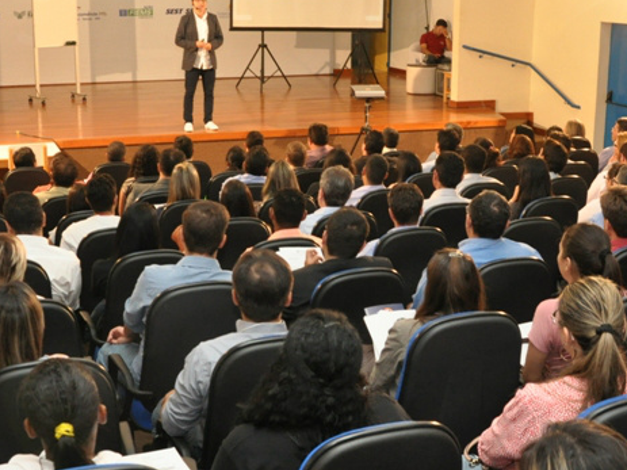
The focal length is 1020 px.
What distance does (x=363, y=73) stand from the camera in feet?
53.3

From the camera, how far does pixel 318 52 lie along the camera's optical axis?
53.8ft

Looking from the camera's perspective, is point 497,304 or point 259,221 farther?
point 259,221

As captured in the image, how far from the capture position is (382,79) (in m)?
16.2

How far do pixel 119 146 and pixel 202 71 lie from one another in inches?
144

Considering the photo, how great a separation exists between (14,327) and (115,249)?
7.41ft

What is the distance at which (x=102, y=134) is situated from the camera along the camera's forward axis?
11.0 m

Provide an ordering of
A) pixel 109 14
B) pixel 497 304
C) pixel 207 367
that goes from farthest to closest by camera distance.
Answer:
pixel 109 14
pixel 497 304
pixel 207 367

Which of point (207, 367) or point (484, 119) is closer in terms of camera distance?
point (207, 367)

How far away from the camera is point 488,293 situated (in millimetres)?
4210

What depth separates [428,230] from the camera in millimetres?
4914

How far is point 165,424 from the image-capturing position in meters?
3.31

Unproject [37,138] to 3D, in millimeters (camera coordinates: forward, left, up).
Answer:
(10758, 2929, 1019)

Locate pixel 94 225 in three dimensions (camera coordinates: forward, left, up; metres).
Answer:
(5.47, 1.18, 0.05)

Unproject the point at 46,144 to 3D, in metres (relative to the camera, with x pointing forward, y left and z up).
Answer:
(10.67, 2.80, 0.95)

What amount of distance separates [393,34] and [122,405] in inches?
511

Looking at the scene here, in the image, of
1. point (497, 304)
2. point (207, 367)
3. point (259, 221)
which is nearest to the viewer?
point (207, 367)

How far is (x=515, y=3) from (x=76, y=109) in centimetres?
582

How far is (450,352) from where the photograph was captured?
10.6 feet

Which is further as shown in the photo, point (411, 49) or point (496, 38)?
point (411, 49)

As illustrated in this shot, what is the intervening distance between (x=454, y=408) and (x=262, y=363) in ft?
2.28

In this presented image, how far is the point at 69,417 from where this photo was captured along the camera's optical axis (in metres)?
2.31

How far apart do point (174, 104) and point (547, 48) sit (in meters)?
4.86
